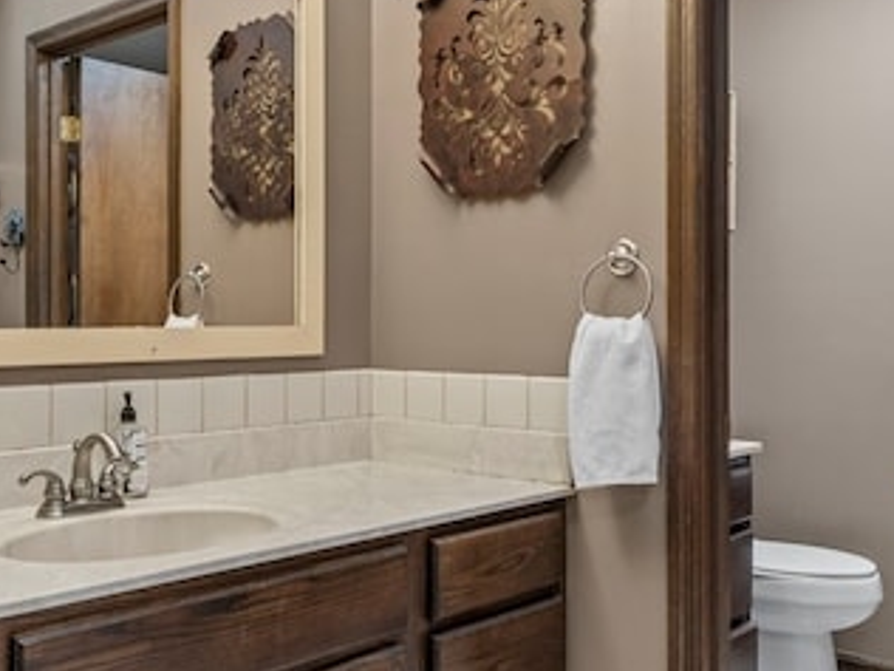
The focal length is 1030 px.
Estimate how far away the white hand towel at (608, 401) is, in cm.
195.6
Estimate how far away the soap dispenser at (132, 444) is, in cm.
195.6
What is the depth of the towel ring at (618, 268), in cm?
202.5
